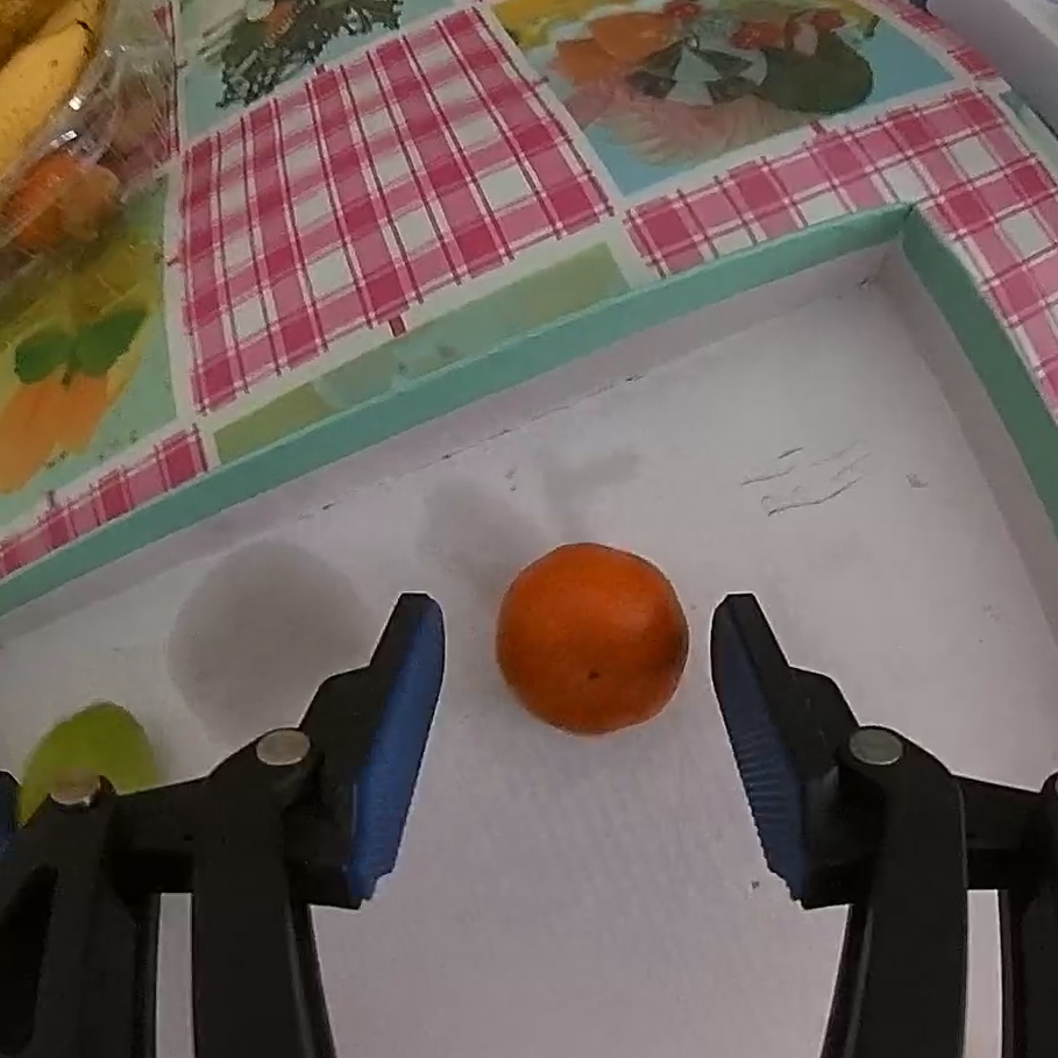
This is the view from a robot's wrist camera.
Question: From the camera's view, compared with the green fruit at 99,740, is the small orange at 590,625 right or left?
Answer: Right

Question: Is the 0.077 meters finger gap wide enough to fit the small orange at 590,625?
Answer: Yep

